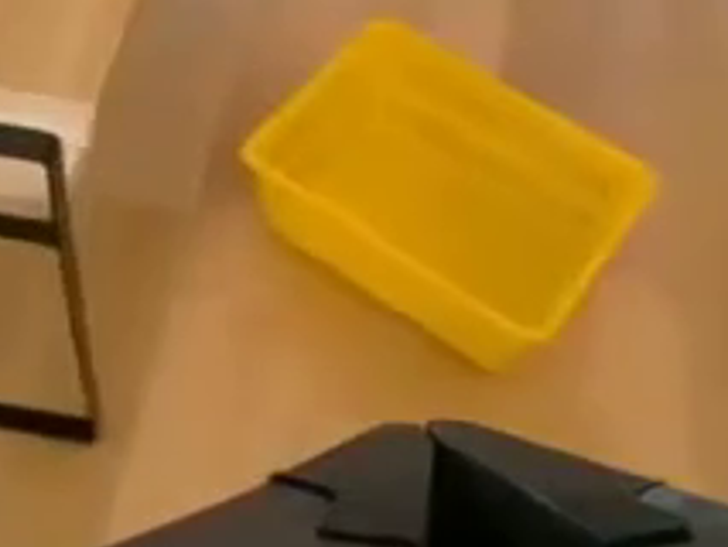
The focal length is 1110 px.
Quick one: depth of the spot at (x=377, y=411)?
[A] 998mm [B] 483mm [C] 234mm
=> [B] 483mm
Work out how far the spot at (x=29, y=107) is from the camera's viewpoint.
[A] 191mm [B] 363mm
=> [B] 363mm
What's the distance from my viewpoint to the spot at (x=288, y=203)?
[A] 845mm [B] 164mm [C] 489mm [D] 283mm
=> [C] 489mm
